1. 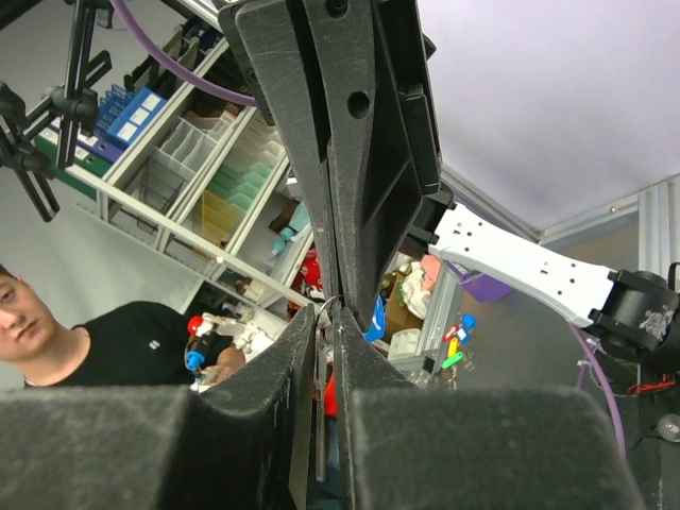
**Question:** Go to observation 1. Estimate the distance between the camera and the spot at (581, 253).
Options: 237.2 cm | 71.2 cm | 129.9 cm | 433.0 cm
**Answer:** 71.2 cm

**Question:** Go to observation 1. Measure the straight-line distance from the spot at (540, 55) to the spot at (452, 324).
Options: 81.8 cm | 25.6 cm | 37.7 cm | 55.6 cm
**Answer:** 55.6 cm

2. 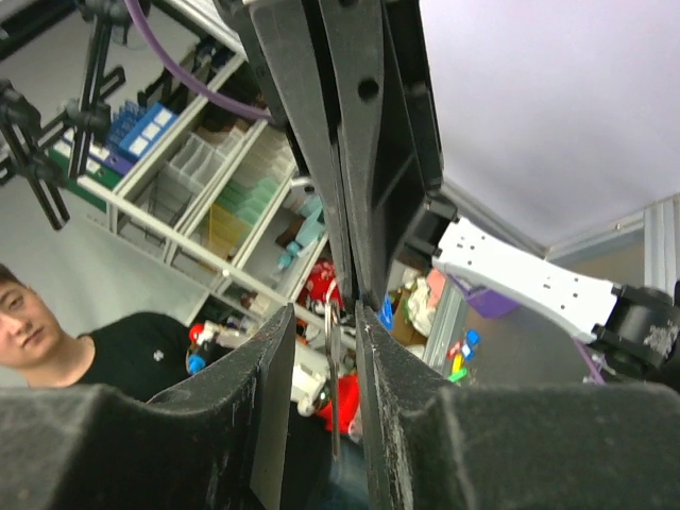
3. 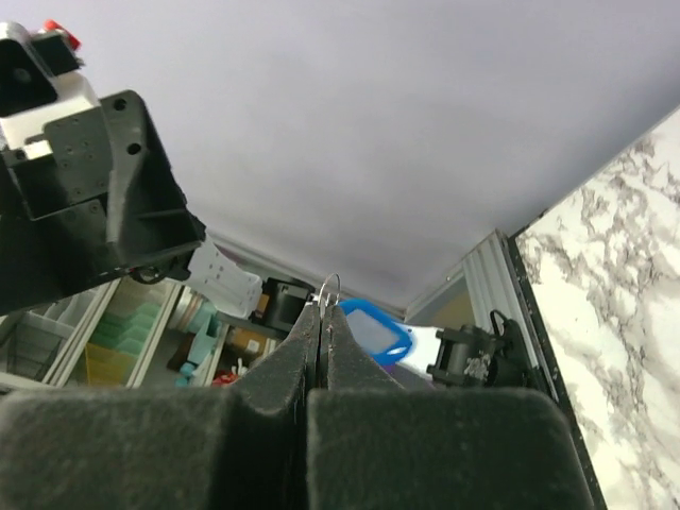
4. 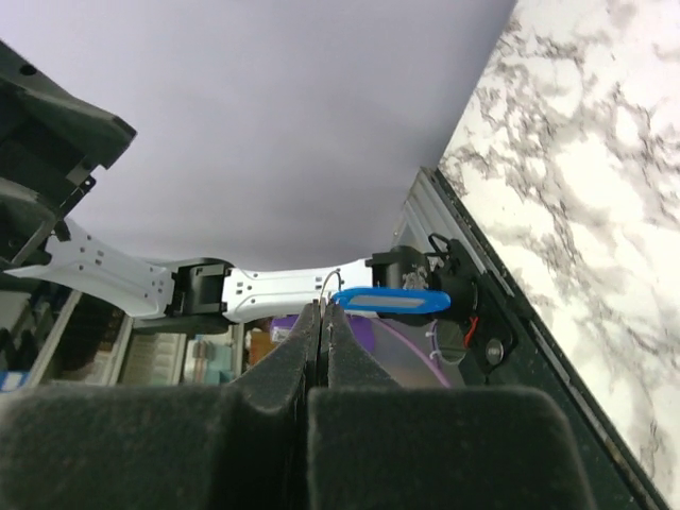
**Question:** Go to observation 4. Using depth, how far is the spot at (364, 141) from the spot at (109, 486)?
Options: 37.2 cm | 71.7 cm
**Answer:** 71.7 cm

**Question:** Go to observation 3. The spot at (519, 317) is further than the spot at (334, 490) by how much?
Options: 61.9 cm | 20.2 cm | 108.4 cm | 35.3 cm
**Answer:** 61.9 cm

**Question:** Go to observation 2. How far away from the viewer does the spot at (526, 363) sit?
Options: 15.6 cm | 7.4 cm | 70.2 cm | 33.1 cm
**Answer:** 70.2 cm

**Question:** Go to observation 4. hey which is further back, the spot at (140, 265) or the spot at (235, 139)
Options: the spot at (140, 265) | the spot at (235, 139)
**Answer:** the spot at (235, 139)

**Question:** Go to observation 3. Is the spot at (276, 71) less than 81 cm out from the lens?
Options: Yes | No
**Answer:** Yes

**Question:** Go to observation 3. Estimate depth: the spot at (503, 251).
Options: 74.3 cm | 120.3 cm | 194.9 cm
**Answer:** 74.3 cm

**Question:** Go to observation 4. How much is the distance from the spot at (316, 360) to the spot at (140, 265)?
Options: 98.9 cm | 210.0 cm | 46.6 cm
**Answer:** 46.6 cm

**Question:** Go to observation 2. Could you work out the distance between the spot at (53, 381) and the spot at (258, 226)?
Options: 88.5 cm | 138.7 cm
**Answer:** 138.7 cm

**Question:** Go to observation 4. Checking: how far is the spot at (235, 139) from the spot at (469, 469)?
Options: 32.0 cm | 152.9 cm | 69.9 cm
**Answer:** 69.9 cm

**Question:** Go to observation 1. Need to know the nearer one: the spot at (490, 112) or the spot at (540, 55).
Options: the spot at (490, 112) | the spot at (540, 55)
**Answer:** the spot at (540, 55)

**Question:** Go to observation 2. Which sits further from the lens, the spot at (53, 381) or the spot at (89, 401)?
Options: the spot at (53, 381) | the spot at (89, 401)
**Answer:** the spot at (53, 381)

